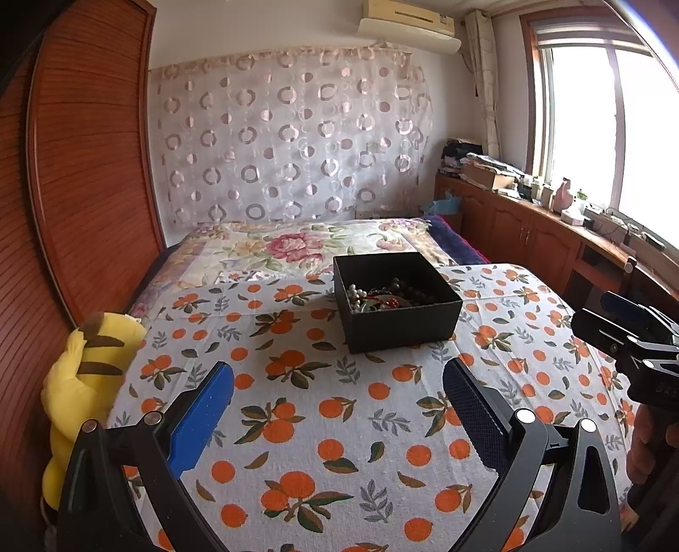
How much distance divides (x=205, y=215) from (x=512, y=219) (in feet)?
7.589

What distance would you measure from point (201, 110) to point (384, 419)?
2273 mm

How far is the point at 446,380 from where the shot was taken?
0.352ft

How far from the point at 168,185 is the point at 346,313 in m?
2.220

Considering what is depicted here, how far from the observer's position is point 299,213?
211.8cm

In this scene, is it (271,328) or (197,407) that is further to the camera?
(271,328)

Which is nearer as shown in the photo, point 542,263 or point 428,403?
point 428,403

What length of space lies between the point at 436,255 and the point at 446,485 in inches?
43.48

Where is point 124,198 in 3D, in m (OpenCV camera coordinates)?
(-0.882, -0.371, 0.757)

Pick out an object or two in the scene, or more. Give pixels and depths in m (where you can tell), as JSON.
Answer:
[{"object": "orange-print cloth", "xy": [339, 407], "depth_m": 0.224}, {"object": "black box", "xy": [397, 304]}]

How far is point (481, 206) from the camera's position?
1630 mm

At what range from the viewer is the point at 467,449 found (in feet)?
0.579

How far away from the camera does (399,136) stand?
1869mm

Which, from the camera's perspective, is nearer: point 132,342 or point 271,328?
point 271,328

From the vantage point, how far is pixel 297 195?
203.1 cm

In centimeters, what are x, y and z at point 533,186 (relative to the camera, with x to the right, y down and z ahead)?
(138.7, -73.1, 137.4)

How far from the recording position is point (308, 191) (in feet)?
6.673

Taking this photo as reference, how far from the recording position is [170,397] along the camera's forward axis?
21.6 cm
